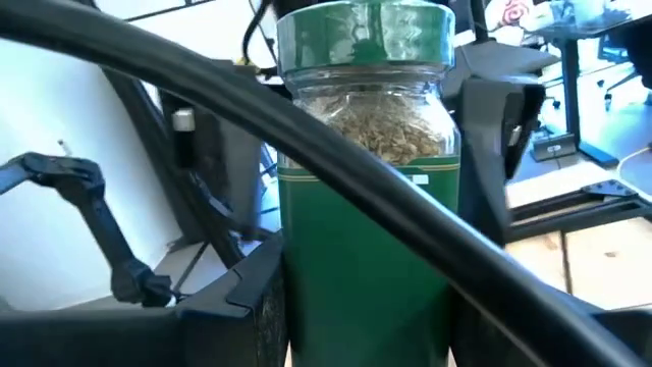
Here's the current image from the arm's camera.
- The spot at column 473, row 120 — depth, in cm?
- Estimated at 14.1 centimeters.
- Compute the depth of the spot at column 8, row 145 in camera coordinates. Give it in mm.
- I'd say 2093 millimeters.
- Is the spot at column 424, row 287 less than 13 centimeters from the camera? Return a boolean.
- true
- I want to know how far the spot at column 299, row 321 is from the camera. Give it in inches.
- About 3.3 inches from the camera.
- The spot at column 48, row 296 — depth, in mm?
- I'd estimate 2261 millimeters.
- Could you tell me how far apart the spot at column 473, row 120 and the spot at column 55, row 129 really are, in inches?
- About 117.1 inches, straight-line.
